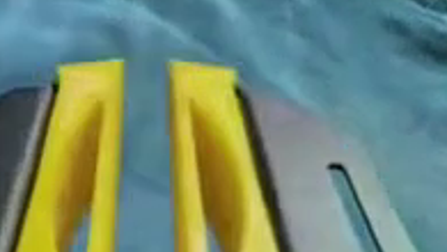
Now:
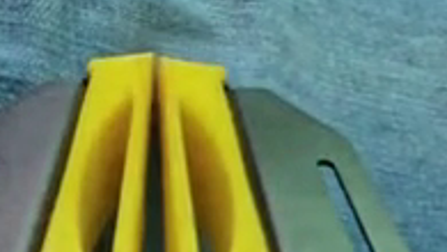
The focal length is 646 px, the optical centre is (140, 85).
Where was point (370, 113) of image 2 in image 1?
[419, 222]
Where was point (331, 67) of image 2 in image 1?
[402, 190]
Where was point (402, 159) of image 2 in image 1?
out of view
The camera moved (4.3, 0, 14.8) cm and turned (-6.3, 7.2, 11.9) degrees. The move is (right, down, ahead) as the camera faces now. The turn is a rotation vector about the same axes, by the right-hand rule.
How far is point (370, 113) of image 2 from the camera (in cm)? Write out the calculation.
Match in image 1: (419, 222)
Lens distortion: too large to triangulate
Depth ≈ 20.8 cm
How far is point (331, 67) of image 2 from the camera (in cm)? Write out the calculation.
Match in image 1: (402, 190)
Lens distortion: too large to triangulate
Depth ≈ 21.0 cm
